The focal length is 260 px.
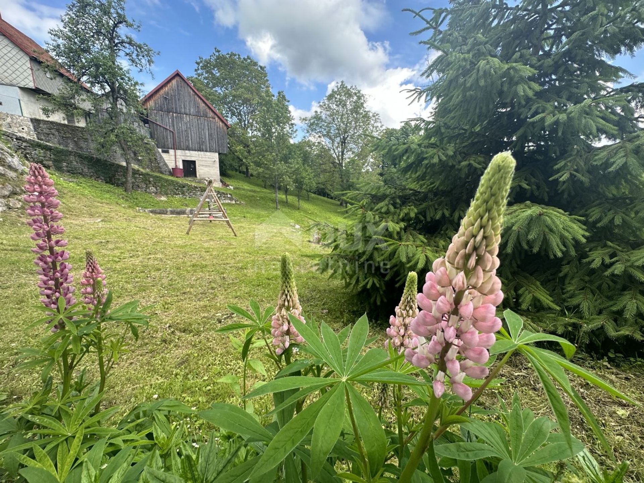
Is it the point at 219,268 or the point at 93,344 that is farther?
the point at 219,268

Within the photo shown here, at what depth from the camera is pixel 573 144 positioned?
360cm

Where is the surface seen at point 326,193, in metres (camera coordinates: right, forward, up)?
(0.52, 32.62, 6.00)

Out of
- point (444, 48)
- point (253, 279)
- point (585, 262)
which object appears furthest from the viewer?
point (253, 279)

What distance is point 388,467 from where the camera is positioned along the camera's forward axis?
3.28ft

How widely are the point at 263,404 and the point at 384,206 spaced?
10.6 ft

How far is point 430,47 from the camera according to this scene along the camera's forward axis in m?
4.01

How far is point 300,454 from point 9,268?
8.44m

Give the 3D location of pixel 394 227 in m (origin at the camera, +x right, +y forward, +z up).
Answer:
(1.06, 3.86, 0.21)

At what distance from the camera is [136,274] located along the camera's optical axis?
627 centimetres

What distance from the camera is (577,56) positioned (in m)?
3.70

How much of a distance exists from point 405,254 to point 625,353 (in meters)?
3.07

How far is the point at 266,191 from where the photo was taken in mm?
27953

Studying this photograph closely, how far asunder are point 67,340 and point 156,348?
7.54ft

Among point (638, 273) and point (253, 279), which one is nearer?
point (638, 273)

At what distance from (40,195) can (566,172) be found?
5.45 m

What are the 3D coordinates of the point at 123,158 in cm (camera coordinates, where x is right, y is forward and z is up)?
(-1606, 2136, 673)

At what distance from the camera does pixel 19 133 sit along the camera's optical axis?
16.2 metres

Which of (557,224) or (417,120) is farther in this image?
(417,120)

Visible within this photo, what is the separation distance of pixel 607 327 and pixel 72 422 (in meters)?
4.73

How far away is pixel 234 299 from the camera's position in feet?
17.8

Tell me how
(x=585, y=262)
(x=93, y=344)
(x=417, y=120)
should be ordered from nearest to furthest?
(x=93, y=344) → (x=585, y=262) → (x=417, y=120)

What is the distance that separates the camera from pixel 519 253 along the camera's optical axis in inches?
154
